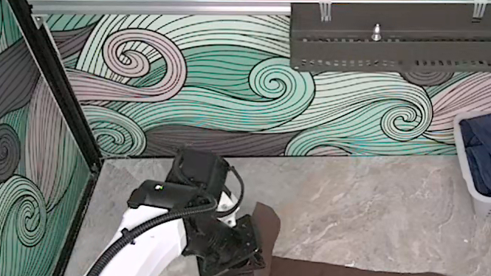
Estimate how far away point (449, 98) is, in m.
1.183
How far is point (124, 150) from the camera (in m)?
1.271
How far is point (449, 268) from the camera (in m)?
1.064
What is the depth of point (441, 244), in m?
1.098
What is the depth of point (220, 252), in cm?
73.7
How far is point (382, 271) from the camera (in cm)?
104.6
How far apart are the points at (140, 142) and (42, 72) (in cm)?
26.2
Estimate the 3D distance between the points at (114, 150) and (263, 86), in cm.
40.0
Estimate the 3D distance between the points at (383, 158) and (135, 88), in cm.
57.4
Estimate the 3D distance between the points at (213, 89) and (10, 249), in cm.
50.5
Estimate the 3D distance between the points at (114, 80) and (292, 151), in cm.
41.6
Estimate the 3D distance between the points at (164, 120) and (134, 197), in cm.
62.9
